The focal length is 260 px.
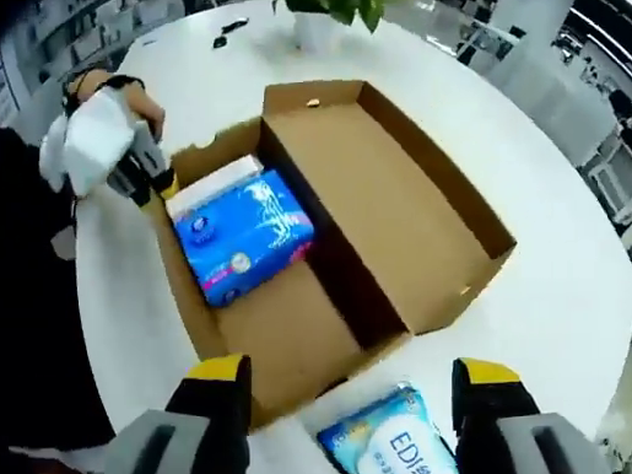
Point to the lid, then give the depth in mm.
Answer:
[396, 203], 260 mm

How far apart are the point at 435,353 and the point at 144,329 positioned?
357 mm

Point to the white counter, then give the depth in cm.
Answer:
(545, 301), 28.4 cm

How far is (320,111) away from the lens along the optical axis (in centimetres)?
31.7

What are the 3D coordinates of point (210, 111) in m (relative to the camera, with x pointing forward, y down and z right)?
(0.444, -0.251, -0.216)

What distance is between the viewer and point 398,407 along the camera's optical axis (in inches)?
7.34

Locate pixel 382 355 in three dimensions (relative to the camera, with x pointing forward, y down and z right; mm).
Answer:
(177, 90, 49)

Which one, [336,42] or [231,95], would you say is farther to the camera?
[336,42]

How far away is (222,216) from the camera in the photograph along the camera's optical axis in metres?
0.26

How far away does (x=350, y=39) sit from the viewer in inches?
26.03

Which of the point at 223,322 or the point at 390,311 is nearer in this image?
the point at 390,311

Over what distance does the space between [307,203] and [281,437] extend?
25.4 cm

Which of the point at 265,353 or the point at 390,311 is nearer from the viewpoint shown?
the point at 390,311

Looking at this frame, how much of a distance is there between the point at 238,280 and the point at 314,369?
122 millimetres

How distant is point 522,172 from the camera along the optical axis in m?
0.41

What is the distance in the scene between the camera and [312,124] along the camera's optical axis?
0.30 meters

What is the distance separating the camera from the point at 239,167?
0.943ft

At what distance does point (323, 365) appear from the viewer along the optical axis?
0.25 meters

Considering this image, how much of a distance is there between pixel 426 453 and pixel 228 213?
1.001 feet

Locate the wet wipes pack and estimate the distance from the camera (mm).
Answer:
(396, 456), 152 mm
